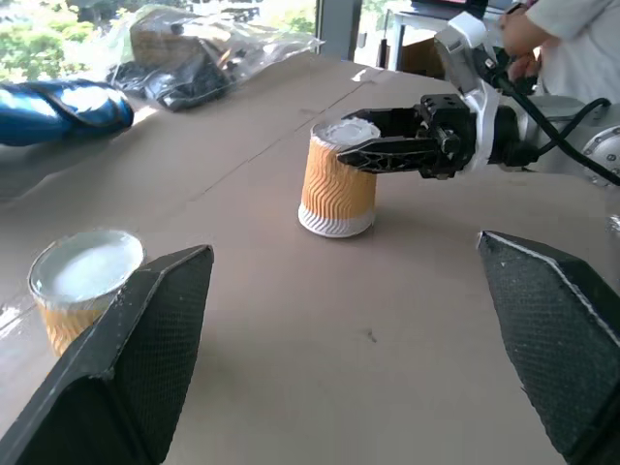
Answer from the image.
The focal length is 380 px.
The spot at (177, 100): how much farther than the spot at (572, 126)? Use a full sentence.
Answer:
With the spot at (572, 126) set to zero depth, the spot at (177, 100) sits at 21.7 cm.
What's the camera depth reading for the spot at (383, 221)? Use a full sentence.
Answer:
From the viewpoint of this photo, the spot at (383, 221) is 36.0 cm away.
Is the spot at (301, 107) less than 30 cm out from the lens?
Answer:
No.
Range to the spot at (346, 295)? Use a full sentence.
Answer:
From where the picture was taken, the spot at (346, 295) is about 28.9 cm away.
